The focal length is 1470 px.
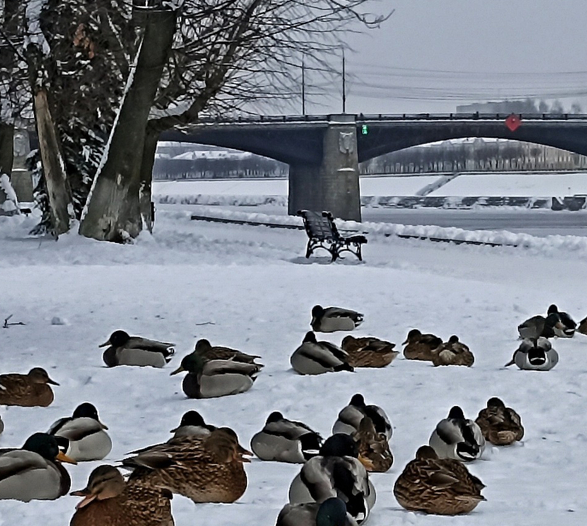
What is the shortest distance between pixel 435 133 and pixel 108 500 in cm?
6288

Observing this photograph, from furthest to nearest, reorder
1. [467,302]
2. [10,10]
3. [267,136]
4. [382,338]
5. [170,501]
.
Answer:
1. [267,136]
2. [10,10]
3. [467,302]
4. [382,338]
5. [170,501]

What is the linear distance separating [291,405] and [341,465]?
12.1 ft

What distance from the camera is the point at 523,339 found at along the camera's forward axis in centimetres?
1213

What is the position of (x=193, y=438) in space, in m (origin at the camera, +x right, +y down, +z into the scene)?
(-0.49, 0.87, 7.36)

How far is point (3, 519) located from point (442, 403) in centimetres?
420

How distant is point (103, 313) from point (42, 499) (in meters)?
8.47

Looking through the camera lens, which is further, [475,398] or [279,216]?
[279,216]

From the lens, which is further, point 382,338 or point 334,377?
point 382,338

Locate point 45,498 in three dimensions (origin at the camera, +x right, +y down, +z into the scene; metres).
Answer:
(-1.14, 1.08, 6.89)

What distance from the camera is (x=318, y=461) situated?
21.0 ft

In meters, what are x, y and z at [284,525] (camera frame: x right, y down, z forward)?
(-0.03, 1.00, 5.60)

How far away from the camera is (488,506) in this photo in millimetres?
6966

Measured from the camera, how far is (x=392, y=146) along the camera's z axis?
6810 cm

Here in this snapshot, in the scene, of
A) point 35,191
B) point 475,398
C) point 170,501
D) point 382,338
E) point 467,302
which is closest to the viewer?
point 170,501

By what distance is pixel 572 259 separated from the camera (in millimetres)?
27527

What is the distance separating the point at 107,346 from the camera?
12080 mm

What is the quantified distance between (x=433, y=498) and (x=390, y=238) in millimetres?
30206

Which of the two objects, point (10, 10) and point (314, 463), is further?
point (10, 10)

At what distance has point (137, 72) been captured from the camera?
23708mm

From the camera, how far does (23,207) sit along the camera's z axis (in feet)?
137

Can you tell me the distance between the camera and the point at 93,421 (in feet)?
27.0

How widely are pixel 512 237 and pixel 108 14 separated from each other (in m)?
11.6
